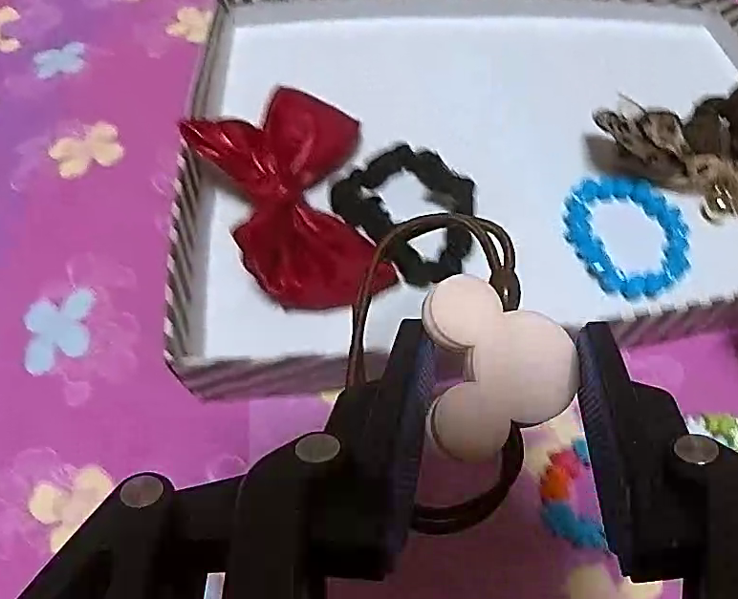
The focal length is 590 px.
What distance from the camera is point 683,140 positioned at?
241 mm

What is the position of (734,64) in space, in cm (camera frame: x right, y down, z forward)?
(23.7, -15.1, 30.9)

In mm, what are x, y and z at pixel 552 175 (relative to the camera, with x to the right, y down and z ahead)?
(86, -58, 265)

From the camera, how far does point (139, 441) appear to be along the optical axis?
20.9cm

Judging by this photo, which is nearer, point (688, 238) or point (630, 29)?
point (688, 238)

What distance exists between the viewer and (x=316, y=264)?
22.9 centimetres

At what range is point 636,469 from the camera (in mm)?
77

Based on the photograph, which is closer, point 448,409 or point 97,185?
point 448,409

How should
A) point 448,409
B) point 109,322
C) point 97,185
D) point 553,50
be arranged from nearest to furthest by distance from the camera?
point 448,409
point 109,322
point 97,185
point 553,50

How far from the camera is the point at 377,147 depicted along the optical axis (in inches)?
10.74

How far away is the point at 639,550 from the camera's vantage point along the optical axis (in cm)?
6.7

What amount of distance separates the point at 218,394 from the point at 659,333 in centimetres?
16.9

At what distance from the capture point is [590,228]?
242 mm

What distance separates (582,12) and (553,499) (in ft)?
0.955

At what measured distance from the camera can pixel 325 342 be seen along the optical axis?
0.226 metres

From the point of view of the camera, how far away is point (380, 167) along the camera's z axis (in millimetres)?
254

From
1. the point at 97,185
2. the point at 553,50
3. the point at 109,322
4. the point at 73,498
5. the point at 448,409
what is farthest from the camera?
the point at 553,50

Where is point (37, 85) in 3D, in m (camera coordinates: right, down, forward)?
(-0.212, -0.117, 0.306)

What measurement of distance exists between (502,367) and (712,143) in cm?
21.7

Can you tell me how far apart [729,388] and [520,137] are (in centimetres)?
15.7

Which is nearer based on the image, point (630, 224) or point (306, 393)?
point (306, 393)

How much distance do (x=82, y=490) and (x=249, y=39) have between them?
9.88 inches

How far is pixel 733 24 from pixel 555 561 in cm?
34.5
